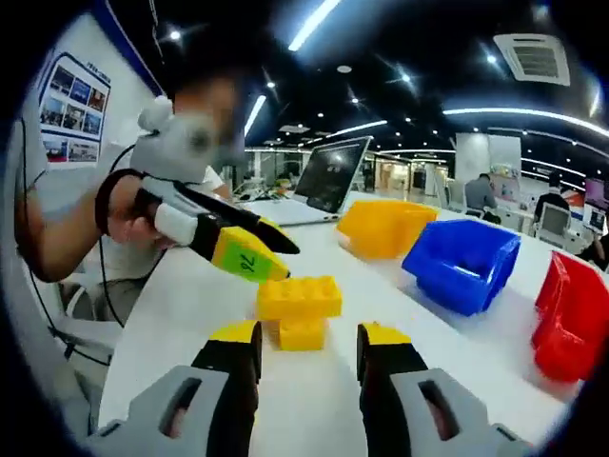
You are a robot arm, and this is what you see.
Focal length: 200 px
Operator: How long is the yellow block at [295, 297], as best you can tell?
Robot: approx. 6.0 cm
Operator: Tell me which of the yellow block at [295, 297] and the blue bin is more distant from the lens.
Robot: the blue bin
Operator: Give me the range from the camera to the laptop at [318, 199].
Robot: approx. 62.2 cm
